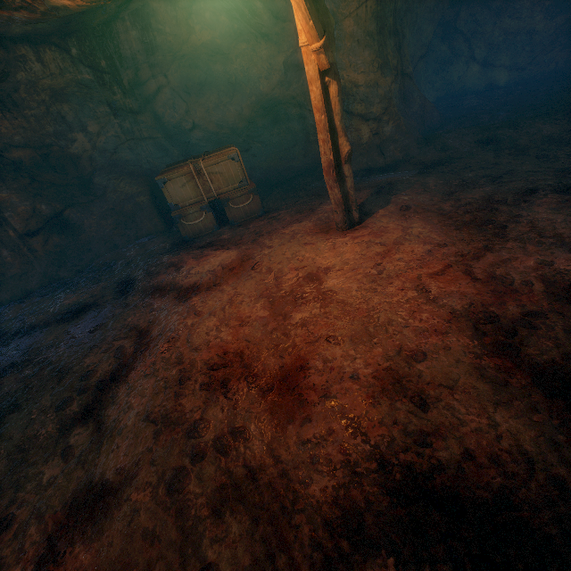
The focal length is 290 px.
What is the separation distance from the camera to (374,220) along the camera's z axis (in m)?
5.46

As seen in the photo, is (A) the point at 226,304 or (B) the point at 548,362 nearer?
(B) the point at 548,362

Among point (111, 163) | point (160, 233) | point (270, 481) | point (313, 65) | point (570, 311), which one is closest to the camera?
point (270, 481)

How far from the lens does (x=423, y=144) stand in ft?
26.0

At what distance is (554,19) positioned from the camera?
1073 cm

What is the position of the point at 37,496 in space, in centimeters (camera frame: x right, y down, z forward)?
(-235, 199, 270)

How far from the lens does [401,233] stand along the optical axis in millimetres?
4746

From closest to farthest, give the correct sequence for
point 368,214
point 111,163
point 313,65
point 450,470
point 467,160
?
point 450,470, point 313,65, point 368,214, point 467,160, point 111,163

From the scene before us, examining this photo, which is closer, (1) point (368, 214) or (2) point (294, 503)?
(2) point (294, 503)

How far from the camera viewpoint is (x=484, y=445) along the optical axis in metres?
2.03

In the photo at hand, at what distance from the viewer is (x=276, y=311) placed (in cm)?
396

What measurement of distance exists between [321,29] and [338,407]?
182 inches

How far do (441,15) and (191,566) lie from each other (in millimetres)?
15917

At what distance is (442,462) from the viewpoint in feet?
6.66

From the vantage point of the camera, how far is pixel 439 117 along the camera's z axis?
32.0ft

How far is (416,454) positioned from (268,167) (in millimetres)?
9872

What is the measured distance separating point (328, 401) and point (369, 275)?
6.63 ft

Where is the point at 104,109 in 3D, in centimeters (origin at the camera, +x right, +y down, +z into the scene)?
(-553, -539, 873)

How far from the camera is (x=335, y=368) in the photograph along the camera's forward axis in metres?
2.88

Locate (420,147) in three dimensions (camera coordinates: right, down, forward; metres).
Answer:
(3.73, -3.80, 7.88)

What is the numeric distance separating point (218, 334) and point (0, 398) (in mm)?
3163

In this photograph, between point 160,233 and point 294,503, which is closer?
point 294,503

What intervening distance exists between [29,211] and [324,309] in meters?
8.93
